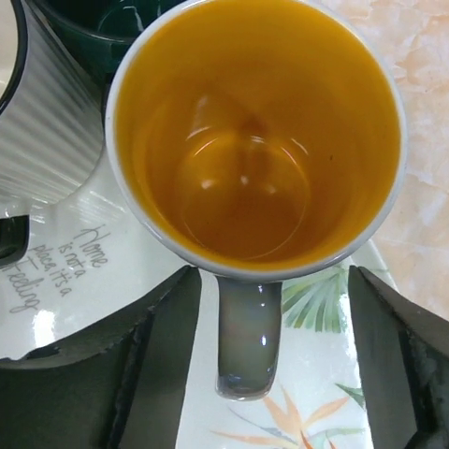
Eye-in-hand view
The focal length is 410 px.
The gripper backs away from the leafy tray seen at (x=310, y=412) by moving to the left.
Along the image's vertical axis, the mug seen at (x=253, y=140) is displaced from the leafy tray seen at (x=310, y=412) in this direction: up.
